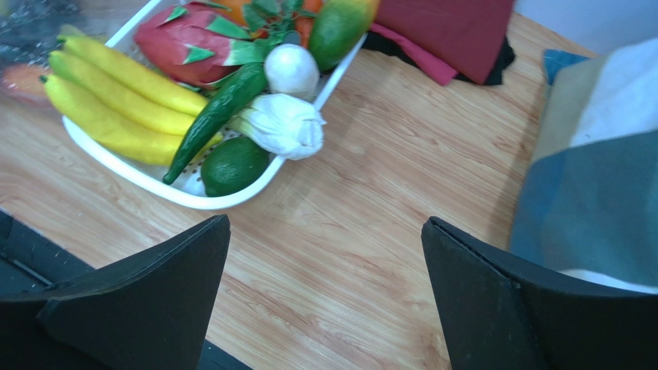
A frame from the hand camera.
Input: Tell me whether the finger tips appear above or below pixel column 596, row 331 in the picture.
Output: above
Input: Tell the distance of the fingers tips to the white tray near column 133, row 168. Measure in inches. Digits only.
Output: 10.1
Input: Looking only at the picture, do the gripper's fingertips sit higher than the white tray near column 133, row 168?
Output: no
